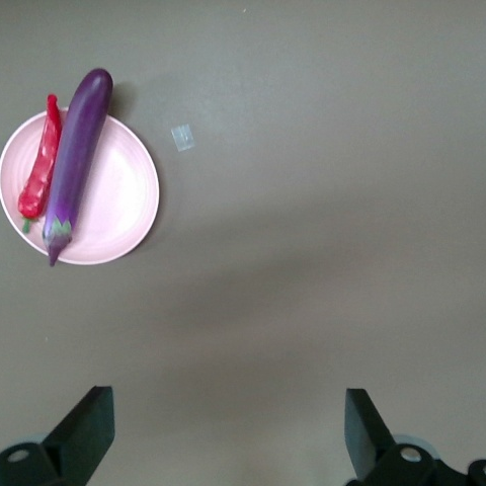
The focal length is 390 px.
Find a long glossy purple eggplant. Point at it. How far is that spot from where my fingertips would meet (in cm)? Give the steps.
Where the fingertips would meet: pixel (231, 395), depth ≈ 16.4 cm
Long glossy purple eggplant: pixel (89, 103), depth ≈ 44.4 cm
Forward = object depth - fingertip depth = 44.4 - 16.4 = 28.0 cm
Right of the fingertips ≈ -18.0 cm
Down from the fingertips ≈ -22.6 cm
Distance = √(forward² + right² + down²) = √(28.0² + (-18.0)² + (-22.6)²) = 40.2 cm
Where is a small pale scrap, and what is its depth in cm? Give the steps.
Location: (182, 134)
Opposite edges: (179, 126), (187, 149)
Size in the image = √((187 - 179)² + (149 - 126)²) = 24 px
Physical size ≈ 3.1 cm
Depth = focal length · physical size / size in the image = 390 · 3.1 / 24 = 50.4 cm
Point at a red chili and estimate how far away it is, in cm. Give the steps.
Location: (33, 197)
Opposite edges: (24, 231), (58, 109)
Size in the image = √((58 - 24)² + (231 - 109)²) = 127 px
Physical size ≈ 16.3 cm
Depth = focal length · physical size / size in the image = 390 · 16.3 / 127 = 50.1 cm
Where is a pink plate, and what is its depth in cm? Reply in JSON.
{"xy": [122, 192], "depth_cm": 52.3}
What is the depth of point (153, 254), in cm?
54.8
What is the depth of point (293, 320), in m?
0.587
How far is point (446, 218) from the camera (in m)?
0.570
